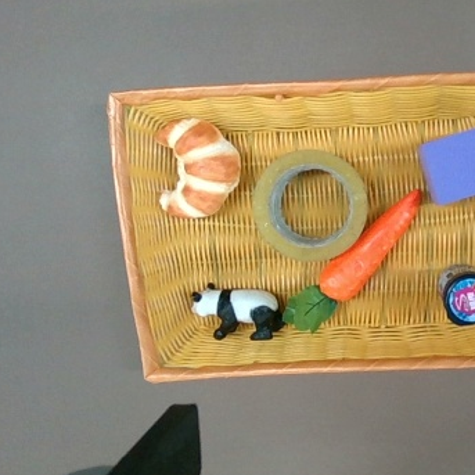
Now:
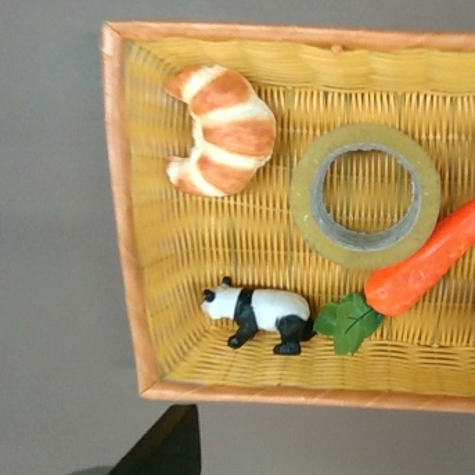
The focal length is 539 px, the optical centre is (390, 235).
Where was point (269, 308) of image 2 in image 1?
[244, 302]
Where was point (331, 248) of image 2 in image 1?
[287, 247]
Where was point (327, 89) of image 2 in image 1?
[278, 130]
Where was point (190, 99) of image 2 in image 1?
[174, 144]
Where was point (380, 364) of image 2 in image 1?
[337, 343]
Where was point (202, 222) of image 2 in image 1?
[189, 240]
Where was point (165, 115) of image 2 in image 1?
[156, 159]
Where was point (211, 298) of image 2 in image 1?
[198, 298]
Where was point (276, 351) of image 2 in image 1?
[252, 337]
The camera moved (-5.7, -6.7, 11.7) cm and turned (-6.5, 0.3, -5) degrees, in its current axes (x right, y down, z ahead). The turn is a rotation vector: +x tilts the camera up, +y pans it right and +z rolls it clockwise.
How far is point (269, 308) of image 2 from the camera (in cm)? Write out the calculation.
Match in image 1: (244, 302)
Lens distortion: small
Corrected for the turn = (244, 302) rotated by (6.5, -0.3, 5) degrees = (239, 228)
Disparity in y = 228 - 308 = -80 px
Pixels from centre = 228 - 235 = -7 px
Depth = (focal length · move down - pixels from centre · move ahead) / disparity = (539 · (-6.7) - (-7) · 11.7) / (-80) = (-3611.3 - (-81.9)) / (-80) = -3529.4 / (-80) = 44.1 cm
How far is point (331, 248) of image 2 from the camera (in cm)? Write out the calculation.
Match in image 1: (287, 247)
Lens distortion: small
Corrected for the turn = (287, 247) rotated by (6.5, -0.3, 5) degrees = (286, 177)
Disparity in y = 177 - 248 = -71 px
Pixels from centre = 177 - 235 = -58 px
Depth = (focal length · move down - pixels from centre · move ahead) / disparity = (539 · (-6.7) - (-58) · 11.7) / (-71) = (-3611.3 - (-678.6)) / (-71) = -2932.7 / (-71) = 41.3 cm
